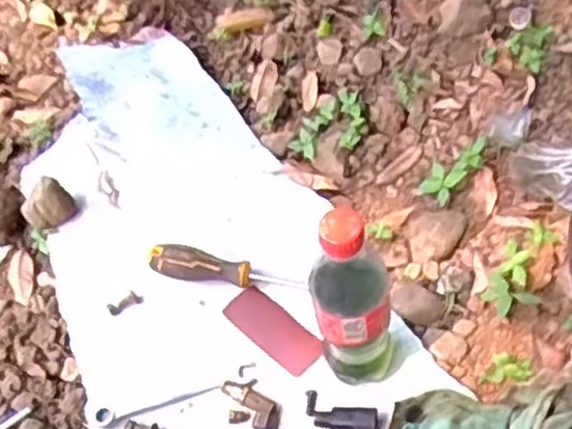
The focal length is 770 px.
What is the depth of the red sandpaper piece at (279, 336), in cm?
70.7
